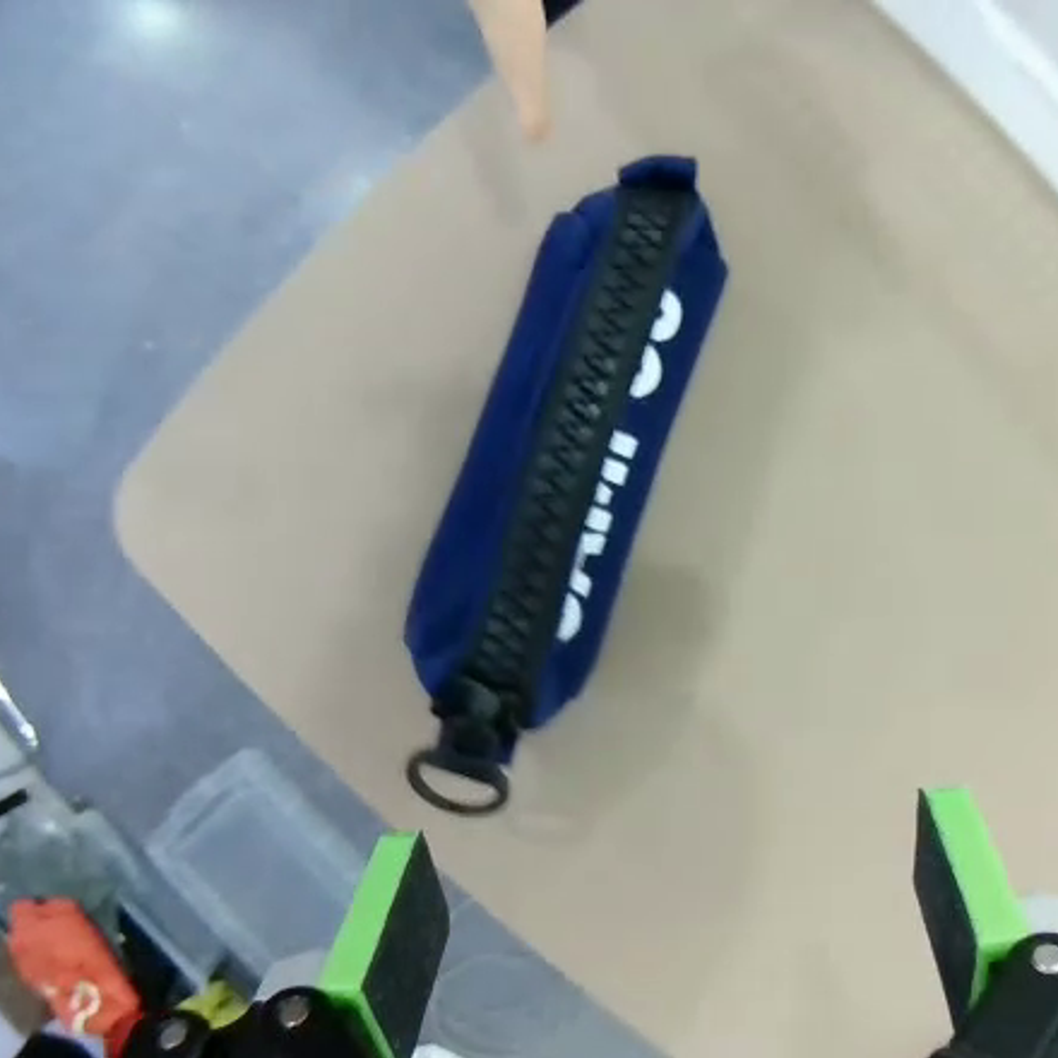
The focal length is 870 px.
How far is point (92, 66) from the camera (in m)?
1.194
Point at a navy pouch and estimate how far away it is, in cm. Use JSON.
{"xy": [518, 587], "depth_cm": 28.0}
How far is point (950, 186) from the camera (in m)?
0.347
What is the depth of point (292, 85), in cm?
120.6
